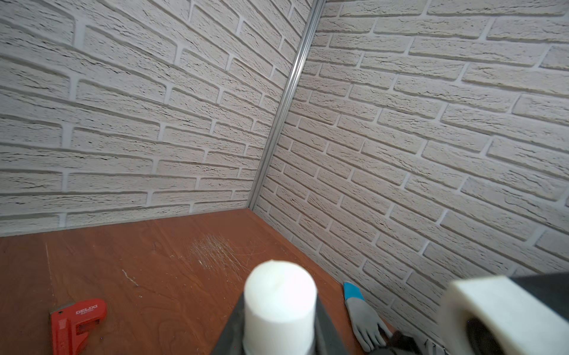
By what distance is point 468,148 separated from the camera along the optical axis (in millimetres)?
499

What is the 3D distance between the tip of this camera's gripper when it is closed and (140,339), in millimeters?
355

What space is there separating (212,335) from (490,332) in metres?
0.402

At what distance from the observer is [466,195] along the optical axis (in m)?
0.505

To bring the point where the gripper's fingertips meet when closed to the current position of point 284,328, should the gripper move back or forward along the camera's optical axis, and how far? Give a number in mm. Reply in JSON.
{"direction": "back", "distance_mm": 34}

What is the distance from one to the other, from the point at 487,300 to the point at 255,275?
3.39 inches

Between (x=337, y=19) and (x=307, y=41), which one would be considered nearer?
(x=337, y=19)

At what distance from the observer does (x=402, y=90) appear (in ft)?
1.900

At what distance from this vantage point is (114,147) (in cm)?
47.9

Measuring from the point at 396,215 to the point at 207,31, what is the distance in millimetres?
711

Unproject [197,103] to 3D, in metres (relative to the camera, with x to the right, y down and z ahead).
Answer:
(-0.238, -0.224, 0.582)

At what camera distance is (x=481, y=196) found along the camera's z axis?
48.7 centimetres

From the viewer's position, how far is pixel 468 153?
499 mm

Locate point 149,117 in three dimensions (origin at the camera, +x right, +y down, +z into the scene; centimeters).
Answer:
(-32.9, -16.1, 50.8)

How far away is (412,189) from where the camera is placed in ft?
1.876

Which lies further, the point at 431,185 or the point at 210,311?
the point at 431,185

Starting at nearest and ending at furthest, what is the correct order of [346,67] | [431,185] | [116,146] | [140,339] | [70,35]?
1. [140,339]
2. [70,35]
3. [116,146]
4. [431,185]
5. [346,67]

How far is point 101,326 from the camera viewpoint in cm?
30.7

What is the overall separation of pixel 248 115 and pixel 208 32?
0.260m

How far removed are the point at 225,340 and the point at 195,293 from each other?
42.1cm

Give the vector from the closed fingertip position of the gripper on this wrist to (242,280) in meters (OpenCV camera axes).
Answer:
(-0.091, 0.172, 0.406)

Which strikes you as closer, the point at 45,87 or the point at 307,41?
the point at 45,87

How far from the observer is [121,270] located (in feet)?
1.325

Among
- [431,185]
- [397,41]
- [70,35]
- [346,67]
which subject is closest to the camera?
[70,35]

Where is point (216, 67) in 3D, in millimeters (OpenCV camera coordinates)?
(-182, -318, 575)

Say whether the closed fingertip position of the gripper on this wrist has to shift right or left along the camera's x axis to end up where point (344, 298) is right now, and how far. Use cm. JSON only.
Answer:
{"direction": "right", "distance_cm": 19.0}

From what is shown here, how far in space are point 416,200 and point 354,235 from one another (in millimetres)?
208
